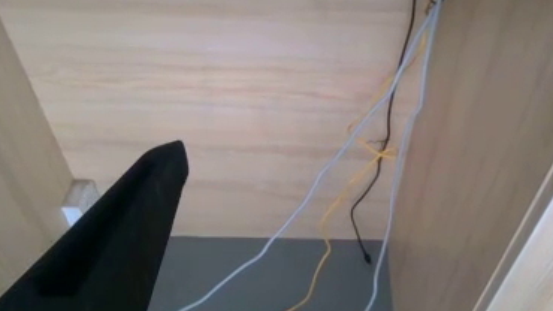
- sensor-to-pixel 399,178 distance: 104.8 centimetres
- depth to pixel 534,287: 50.5 centimetres
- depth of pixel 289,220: 119.3 centimetres
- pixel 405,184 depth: 98.6 centimetres
